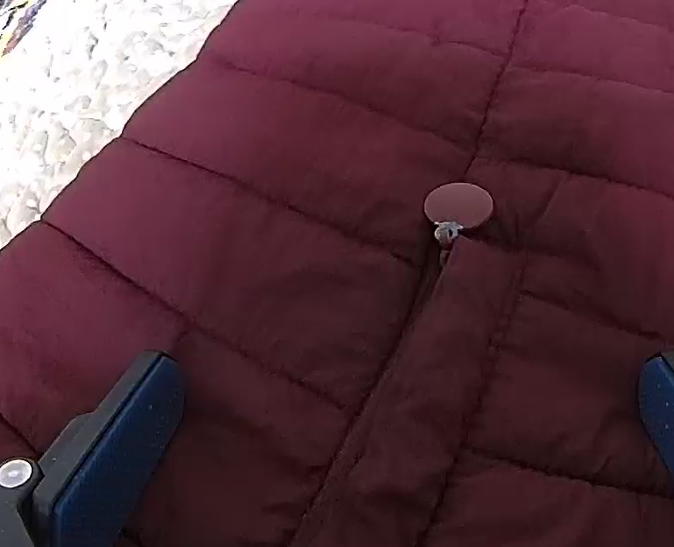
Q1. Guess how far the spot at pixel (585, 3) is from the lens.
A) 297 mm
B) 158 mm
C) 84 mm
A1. B

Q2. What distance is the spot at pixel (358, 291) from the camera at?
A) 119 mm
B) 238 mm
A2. A

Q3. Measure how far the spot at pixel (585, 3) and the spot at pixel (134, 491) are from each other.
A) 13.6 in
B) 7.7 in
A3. B

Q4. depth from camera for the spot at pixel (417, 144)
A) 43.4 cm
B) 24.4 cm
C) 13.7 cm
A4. C

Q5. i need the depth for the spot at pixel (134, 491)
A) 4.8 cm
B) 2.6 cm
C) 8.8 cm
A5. C

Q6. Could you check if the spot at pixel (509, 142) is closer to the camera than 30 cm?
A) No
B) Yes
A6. B

